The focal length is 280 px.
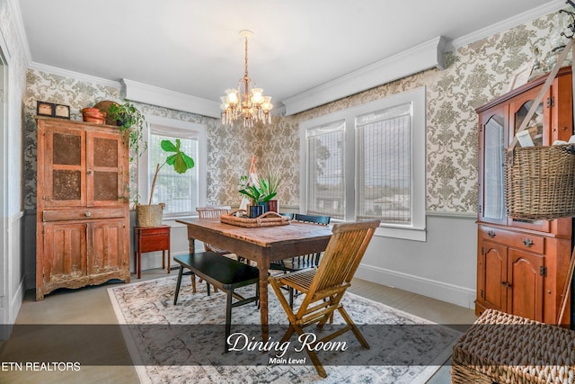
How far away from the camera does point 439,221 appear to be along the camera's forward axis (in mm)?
3076

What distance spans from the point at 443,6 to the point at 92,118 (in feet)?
13.0

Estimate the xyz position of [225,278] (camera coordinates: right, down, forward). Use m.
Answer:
(-0.49, 0.68, 2.19)

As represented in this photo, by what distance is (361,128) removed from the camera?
3.86m

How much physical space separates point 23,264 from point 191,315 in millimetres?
2325

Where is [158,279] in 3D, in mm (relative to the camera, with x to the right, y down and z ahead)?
(-1717, 1161, 3701)

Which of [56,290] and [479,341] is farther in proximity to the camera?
[56,290]

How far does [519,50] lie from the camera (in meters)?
2.57

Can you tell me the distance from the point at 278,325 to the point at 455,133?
263 centimetres

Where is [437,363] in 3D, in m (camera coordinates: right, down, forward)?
(1.03, 1.18, 1.91)

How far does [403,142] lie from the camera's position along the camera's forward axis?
11.1 feet

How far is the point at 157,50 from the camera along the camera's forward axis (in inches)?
124

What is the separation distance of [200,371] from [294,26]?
2.97 meters

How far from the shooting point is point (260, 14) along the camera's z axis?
2500 millimetres

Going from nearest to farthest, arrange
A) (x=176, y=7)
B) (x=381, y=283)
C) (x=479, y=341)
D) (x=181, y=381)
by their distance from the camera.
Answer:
1. (x=479, y=341)
2. (x=181, y=381)
3. (x=176, y=7)
4. (x=381, y=283)

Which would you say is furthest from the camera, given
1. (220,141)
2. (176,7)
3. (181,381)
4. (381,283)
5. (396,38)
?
(220,141)

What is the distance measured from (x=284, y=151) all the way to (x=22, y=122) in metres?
3.54

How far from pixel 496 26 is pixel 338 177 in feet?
7.87

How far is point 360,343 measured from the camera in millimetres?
2086

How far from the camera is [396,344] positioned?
7.00 ft

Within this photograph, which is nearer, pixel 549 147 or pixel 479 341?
pixel 549 147

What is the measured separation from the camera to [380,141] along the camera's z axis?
11.9 feet

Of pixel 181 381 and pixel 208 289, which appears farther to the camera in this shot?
pixel 208 289
